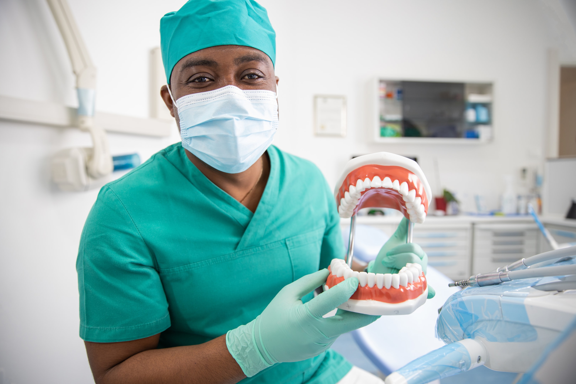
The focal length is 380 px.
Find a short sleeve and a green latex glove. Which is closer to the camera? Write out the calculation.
Short sleeve: at (117, 277), depth ~ 55.3 cm
Green latex glove: at (295, 325), depth ~ 49.1 cm
Depths: 49.1 < 55.3
Closer to the camera: green latex glove
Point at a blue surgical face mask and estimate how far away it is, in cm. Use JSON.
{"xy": [228, 125], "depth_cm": 59.7}
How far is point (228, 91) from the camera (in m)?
0.589
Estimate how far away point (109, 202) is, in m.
0.579
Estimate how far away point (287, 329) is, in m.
0.497
